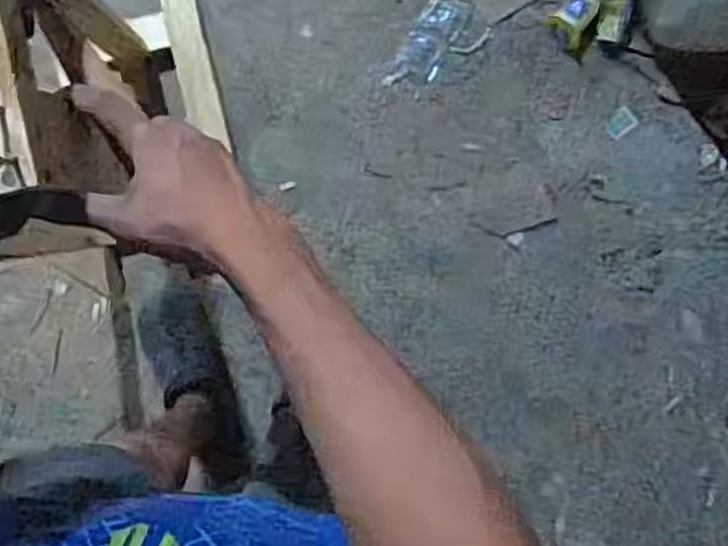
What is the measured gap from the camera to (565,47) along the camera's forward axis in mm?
1404

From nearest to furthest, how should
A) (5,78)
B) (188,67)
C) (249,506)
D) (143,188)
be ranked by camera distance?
(5,78) < (143,188) < (249,506) < (188,67)

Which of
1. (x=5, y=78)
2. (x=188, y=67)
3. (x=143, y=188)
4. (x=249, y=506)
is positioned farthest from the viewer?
(x=188, y=67)

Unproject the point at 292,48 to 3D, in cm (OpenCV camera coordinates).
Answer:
(-13.3, -41.4, 141.4)

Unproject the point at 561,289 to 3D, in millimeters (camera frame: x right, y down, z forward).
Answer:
(348, 26, 1418)

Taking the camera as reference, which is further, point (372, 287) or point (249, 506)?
point (372, 287)

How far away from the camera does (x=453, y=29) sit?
1.413 meters

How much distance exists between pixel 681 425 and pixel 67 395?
1073 mm

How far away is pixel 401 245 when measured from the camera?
1.407 metres

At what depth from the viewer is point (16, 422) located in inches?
55.44

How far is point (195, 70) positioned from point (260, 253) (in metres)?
1.023

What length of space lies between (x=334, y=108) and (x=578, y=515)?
823 millimetres

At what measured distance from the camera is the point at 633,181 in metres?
1.435

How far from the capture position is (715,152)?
1.428 metres

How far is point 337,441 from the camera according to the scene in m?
0.401

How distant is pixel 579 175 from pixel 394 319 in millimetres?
422

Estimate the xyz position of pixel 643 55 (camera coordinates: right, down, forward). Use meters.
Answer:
(0.496, -0.390, 1.400)

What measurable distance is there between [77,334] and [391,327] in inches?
22.23

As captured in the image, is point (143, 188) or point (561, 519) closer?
point (143, 188)

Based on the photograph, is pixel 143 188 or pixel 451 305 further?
pixel 451 305

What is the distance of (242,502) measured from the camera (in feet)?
2.059

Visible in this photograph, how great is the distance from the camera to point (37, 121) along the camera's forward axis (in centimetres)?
43.4

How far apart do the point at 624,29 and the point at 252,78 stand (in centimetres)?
66.7
